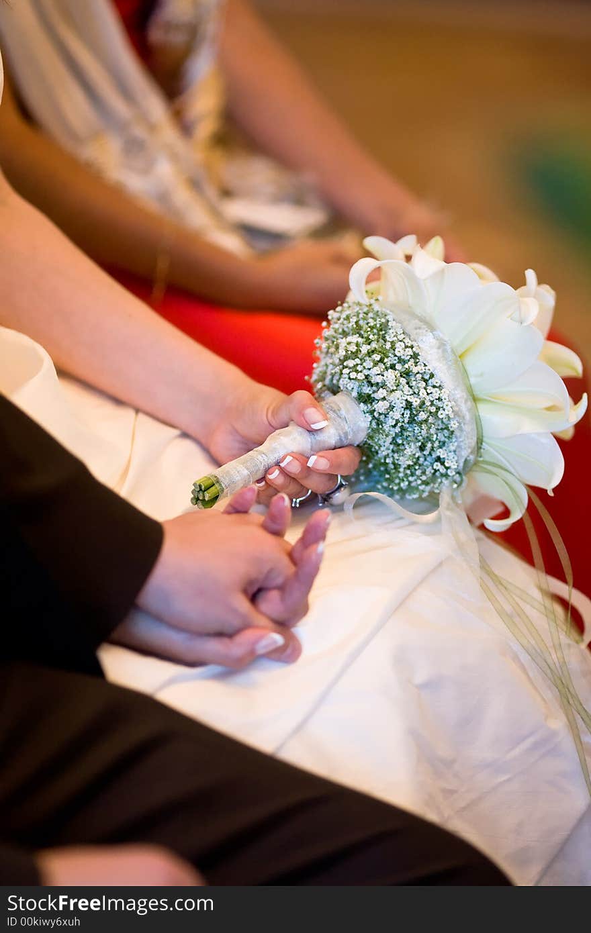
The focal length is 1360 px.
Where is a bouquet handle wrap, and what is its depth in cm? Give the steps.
Pixel: (285, 444)
Endpoints: (191, 498), (361, 413)
Size in pixels = √((361 − 191)² + (498 − 413)²) = 190 px
True size ≈ 14.5 cm
Distance from the camera = focal length × true size / size in pixels = 1360 × 14.5 / 190 = 103.8 cm
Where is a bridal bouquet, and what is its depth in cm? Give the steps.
Pixel: (445, 419)
Endpoints: (367, 239), (587, 784)
Size in pixels = √((587 − 367)² + (784 − 239)²) = 588 px
True size ≈ 45.3 cm
Distance from the camera = focal length × true size / size in pixels = 1360 × 45.3 / 588 = 104.8 cm
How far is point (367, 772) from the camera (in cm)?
92.6
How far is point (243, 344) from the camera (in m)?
1.290
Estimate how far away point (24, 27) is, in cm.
134.0
